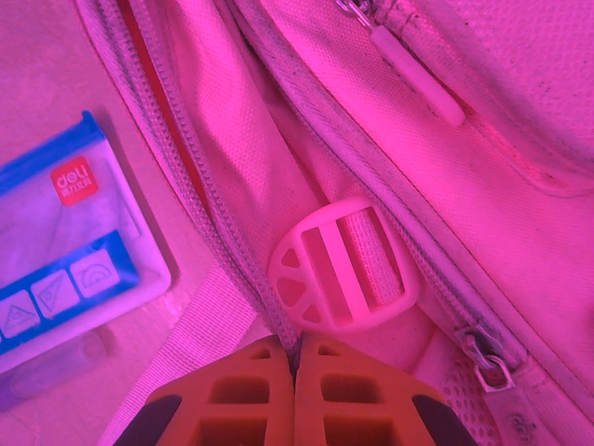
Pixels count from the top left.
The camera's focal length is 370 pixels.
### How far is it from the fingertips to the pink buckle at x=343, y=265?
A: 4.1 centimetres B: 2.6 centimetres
B

